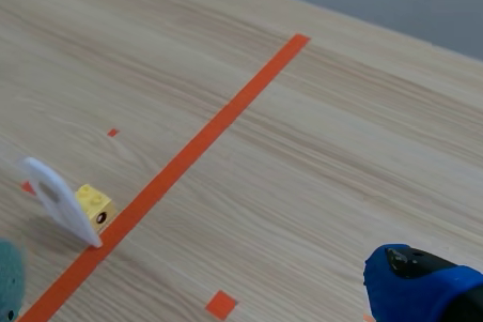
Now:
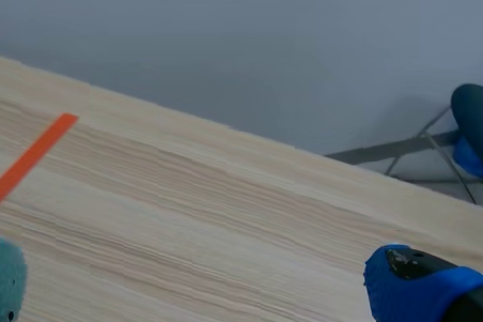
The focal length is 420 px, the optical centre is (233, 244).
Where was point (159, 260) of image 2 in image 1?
[390, 180]
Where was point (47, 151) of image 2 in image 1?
[283, 68]
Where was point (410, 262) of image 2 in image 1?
on the gripper
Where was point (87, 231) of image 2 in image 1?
[320, 144]
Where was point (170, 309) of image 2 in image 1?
[400, 227]
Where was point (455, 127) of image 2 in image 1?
out of view
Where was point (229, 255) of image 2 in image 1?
[462, 184]
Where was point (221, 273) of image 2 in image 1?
[454, 201]
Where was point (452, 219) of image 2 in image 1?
out of view
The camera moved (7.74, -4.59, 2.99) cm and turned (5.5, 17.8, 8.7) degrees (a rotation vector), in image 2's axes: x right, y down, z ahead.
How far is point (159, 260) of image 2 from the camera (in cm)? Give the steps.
In image 1: (390, 180)
Lens distortion: small
Without the rotation = (390, 180) rotated by (-5.5, -17.8, -8.7) degrees = (245, 212)
Disparity in x = 245 − 159 = 86 px
Pixels from centre = 245 − 233 = 12 px
Depth = (focal length × move right − pixels from centre × move ahead) ÷ disparity = (420 × 7.74 − 12 × 2.99) ÷ 86 = (3250.8 − 35.88) ÷ 86 = 3214.92 ÷ 86 = 37.4 cm
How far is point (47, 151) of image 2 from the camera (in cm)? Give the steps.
In image 1: (283, 68)
Lens distortion: small
Without the rotation = (283, 68) rotated by (-5.5, -17.8, -8.7) degrees = (128, 115)
Disparity in x = 128 − 47 = 81 px
Pixels from centre = 128 − 233 = -105 px
Depth = (focal length × move right − pixels from centre × move ahead) ÷ disparity = (420 × 7.74 − (-105) × 2.99) ÷ 81 = (3250.8 − (-313.95)) ÷ 81 = 3564.75 ÷ 81 = 44.0 cm
